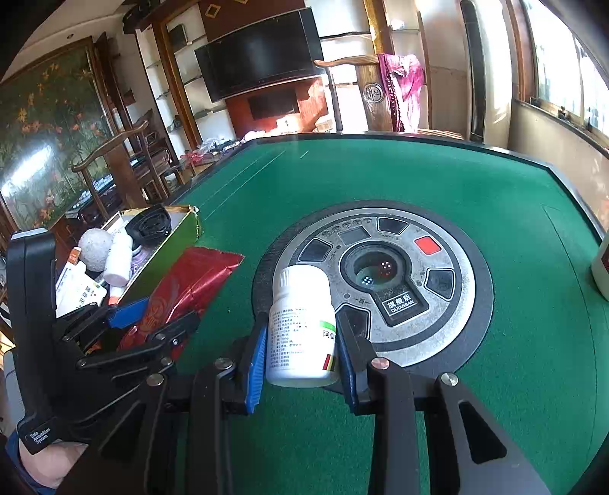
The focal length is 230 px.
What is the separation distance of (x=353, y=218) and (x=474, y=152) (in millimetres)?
378

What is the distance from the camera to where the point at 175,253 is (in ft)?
0.830

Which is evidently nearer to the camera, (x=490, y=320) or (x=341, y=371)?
(x=341, y=371)

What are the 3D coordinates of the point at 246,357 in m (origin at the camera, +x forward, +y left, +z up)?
(0.083, 0.021, -0.038)

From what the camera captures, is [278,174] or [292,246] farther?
[278,174]

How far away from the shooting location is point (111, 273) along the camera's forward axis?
0.195 meters

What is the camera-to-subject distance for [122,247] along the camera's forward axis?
218mm

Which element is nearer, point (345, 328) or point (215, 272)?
point (345, 328)

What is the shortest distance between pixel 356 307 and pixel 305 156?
37.2cm

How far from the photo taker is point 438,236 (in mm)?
221

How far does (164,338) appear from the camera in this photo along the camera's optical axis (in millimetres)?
129

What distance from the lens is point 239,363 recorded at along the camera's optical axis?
8.0cm

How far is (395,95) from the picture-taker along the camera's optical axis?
80.5cm

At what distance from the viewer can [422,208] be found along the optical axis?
0.856 ft

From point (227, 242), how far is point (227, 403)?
0.800 feet

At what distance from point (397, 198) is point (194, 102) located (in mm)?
2806

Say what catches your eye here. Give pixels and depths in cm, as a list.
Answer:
- white bottle (302, 323): 9.9 cm

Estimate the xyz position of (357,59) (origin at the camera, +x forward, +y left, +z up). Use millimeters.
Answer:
(722, -243, 858)
